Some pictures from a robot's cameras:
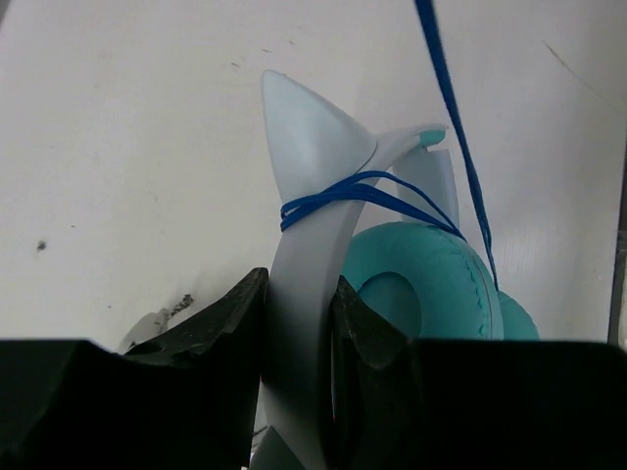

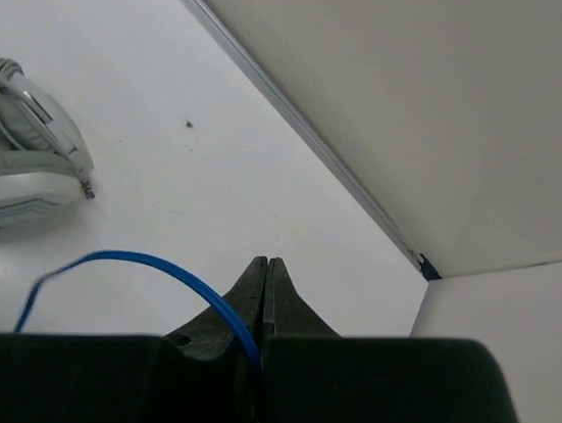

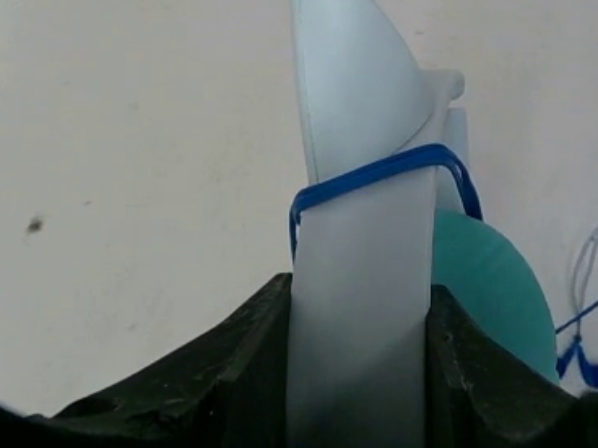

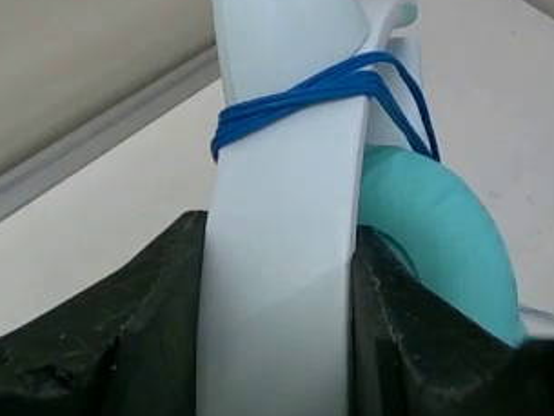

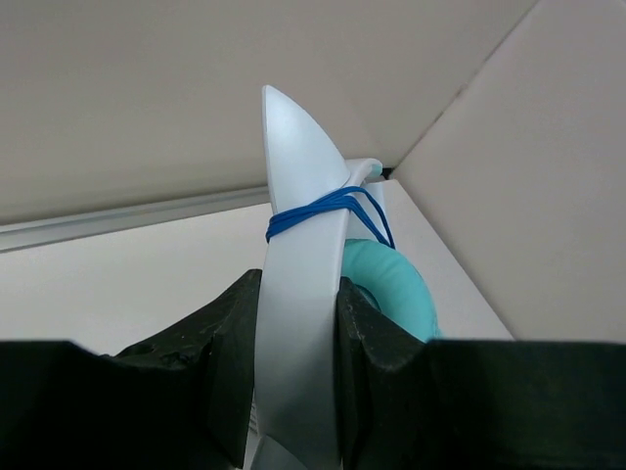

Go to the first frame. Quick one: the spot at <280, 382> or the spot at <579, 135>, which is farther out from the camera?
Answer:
The spot at <579, 135> is further.
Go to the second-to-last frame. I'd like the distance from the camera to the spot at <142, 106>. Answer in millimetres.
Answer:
Maybe 741 mm.
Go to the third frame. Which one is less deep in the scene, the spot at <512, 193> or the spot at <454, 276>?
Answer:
Pretty sure it's the spot at <454, 276>.
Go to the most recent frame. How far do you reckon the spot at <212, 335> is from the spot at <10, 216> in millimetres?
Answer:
My estimate is 614 mm.
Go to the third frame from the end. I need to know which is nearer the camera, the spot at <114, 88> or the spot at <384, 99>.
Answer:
Should be the spot at <384, 99>.
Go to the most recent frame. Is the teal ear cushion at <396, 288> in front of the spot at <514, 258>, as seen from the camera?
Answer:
yes
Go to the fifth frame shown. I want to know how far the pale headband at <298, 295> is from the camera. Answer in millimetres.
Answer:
Looks like 126 mm.
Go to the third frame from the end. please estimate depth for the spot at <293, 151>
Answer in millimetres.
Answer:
Approximately 466 mm.
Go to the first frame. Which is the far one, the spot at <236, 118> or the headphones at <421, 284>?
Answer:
Probably the spot at <236, 118>.
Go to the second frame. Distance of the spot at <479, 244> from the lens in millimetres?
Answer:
Roughly 701 mm.
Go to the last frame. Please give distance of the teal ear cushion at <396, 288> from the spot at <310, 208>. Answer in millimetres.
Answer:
Close to 55 mm.
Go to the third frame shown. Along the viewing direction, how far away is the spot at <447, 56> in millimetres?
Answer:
About 473 mm from the camera.
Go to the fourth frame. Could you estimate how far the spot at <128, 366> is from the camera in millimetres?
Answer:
Approximately 86 mm.
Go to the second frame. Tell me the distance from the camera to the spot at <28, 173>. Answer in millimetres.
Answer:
Maybe 346 mm.
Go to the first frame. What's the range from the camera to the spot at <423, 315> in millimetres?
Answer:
149 mm or so.
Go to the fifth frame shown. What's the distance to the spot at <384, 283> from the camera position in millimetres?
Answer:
Around 165 mm.
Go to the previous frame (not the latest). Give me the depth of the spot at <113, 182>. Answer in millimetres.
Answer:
Depth: 682 mm.
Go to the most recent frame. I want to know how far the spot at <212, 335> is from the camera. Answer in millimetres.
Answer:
That's 85 mm.
